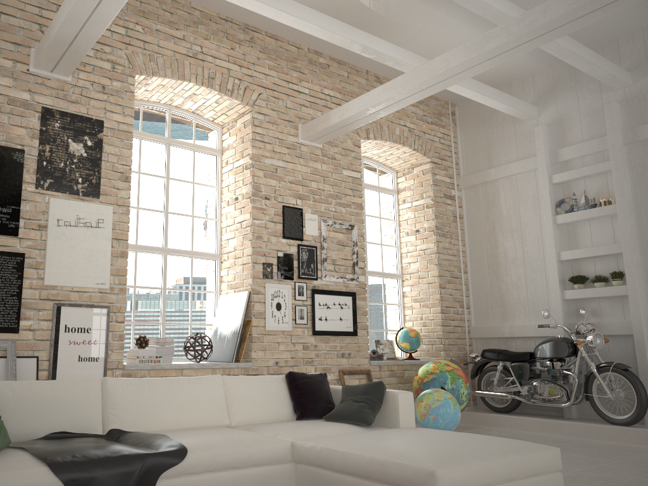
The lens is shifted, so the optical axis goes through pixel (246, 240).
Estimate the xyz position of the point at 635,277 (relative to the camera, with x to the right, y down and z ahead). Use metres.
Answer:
(4.40, 0.42, 6.39)

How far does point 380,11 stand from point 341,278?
313 centimetres

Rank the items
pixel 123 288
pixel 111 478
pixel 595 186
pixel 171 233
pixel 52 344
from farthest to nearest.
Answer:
pixel 595 186 > pixel 171 233 > pixel 123 288 > pixel 52 344 > pixel 111 478

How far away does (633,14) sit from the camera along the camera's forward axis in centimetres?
650

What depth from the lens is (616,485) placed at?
4133 mm

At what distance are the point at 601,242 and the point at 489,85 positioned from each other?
2774mm

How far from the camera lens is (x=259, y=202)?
6.36 metres

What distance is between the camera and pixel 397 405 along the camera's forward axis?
4.13m

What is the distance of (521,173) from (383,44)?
3.15 metres

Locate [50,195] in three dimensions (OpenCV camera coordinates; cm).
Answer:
(-176, -40, 506)

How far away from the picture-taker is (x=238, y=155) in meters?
6.64

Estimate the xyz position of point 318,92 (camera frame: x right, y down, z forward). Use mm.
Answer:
(924, -1889, 7199)

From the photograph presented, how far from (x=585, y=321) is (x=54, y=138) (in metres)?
6.47

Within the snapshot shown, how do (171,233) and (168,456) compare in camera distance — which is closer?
(168,456)

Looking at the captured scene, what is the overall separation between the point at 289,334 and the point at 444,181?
375 cm

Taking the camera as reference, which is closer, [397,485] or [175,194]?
[397,485]

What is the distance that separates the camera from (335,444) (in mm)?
3329

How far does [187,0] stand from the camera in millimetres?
6248

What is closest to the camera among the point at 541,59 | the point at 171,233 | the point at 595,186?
the point at 171,233

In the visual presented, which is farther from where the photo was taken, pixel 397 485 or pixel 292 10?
pixel 292 10

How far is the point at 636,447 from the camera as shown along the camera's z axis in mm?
5808

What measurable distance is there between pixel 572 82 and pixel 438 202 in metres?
2.27

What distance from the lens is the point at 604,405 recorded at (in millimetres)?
6651
